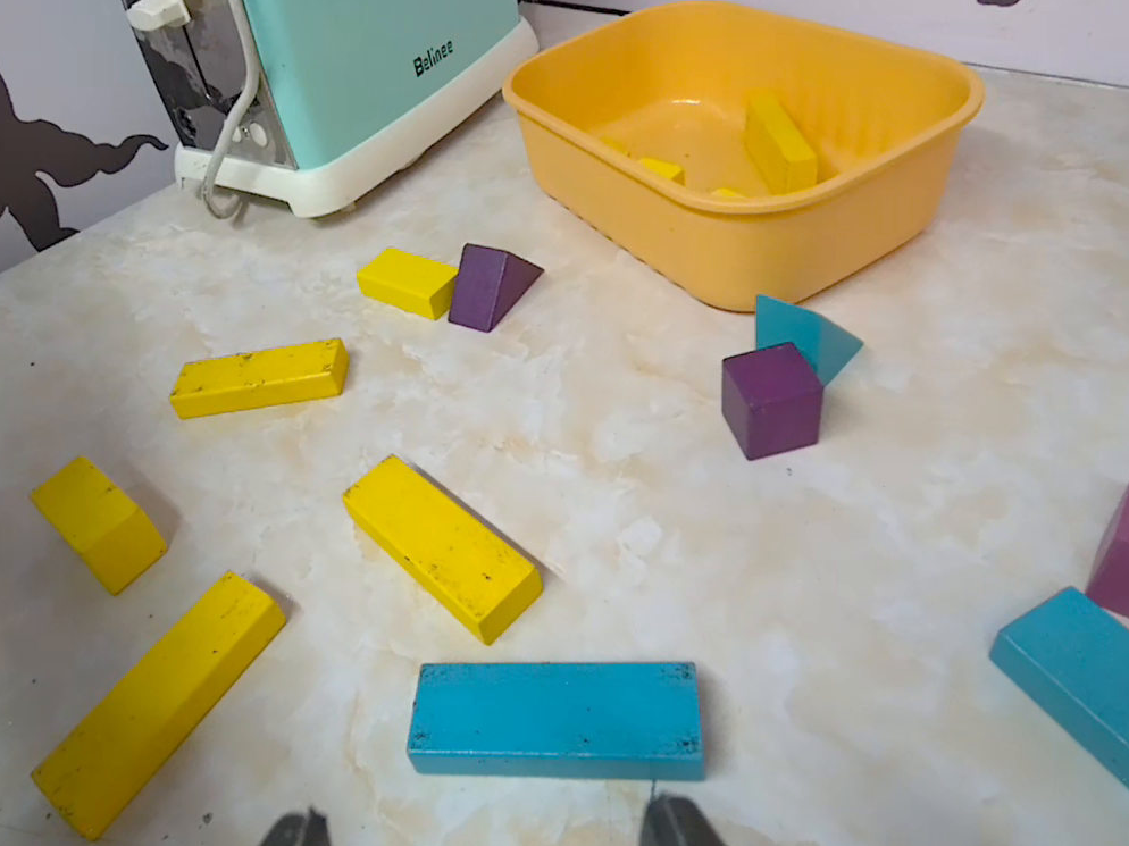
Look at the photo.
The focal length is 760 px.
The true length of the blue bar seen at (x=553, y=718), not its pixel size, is 4 inches.
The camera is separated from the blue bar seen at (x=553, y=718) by 9 inches.
